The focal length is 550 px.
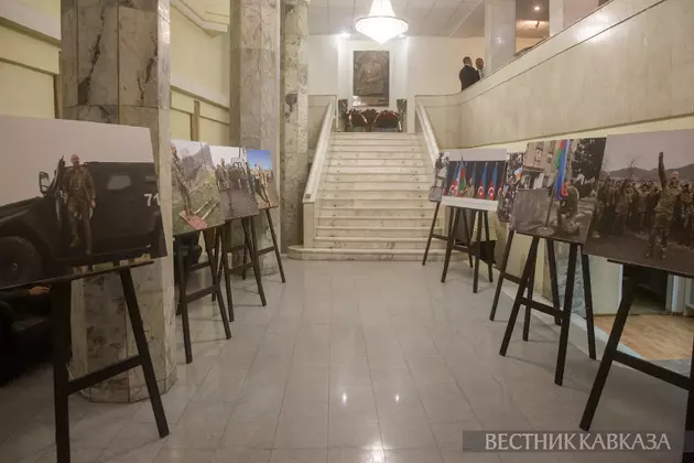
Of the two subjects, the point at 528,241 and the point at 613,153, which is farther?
the point at 528,241

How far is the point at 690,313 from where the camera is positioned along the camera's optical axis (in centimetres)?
805

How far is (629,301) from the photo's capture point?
10.3 feet

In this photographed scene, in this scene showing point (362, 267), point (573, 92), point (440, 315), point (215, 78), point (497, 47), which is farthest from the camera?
point (497, 47)

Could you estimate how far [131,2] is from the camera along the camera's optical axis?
3.48 meters

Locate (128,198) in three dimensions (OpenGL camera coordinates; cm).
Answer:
(-121, 18, -303)

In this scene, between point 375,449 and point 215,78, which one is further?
point 215,78

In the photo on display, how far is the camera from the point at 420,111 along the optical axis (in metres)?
15.3

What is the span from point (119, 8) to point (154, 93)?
0.55 metres

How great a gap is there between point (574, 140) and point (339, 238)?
6154mm

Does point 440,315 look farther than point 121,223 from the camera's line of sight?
Yes

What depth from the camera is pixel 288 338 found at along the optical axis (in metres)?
5.06

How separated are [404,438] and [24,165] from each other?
8.01 ft

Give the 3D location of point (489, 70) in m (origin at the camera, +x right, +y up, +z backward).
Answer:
(3.77, 4.27, -14.49)

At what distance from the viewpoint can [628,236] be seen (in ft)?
10.3

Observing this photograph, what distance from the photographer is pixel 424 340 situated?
5039 millimetres

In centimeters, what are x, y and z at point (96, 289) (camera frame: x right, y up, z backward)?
(-161, -37, -352)

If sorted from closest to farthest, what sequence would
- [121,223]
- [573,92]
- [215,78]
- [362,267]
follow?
[121,223]
[573,92]
[362,267]
[215,78]

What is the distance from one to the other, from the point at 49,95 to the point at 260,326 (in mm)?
3118

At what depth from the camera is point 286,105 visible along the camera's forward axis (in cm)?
1114

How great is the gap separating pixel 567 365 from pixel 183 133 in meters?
7.68

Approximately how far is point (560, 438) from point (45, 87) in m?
5.42

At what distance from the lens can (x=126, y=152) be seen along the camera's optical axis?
122 inches
